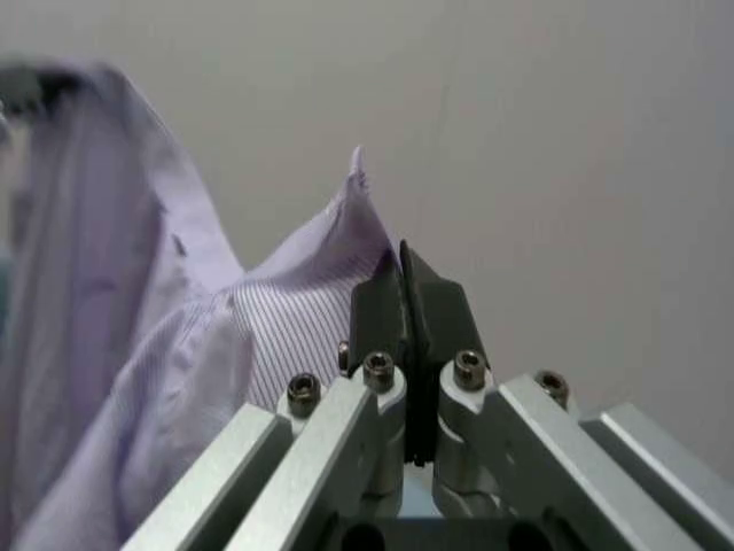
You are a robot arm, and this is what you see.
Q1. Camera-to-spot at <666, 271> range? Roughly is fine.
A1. 498 millimeters.

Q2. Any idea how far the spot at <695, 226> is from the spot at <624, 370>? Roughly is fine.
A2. 167 millimeters.

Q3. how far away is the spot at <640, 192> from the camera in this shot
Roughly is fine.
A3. 516 millimeters.

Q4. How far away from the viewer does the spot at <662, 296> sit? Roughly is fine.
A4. 499 millimeters.

